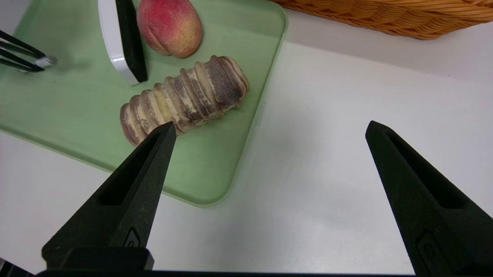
Looking at the bread roll near (188,96), how wide is it?
1: 6.2 centimetres 2: 10.7 centimetres
1
Say the depth of the peach near (171,27).
1: 27.0 centimetres 2: 13.7 centimetres 3: 7.0 centimetres
1
The bread roll near (188,96) is how far from the camera?
1: 26.9 centimetres 2: 58.9 centimetres 3: 39.8 centimetres 4: 87.1 centimetres
1
depth from camera for the orange-tan basket near (404,19)
1: 16.1 centimetres 2: 25.9 centimetres
2
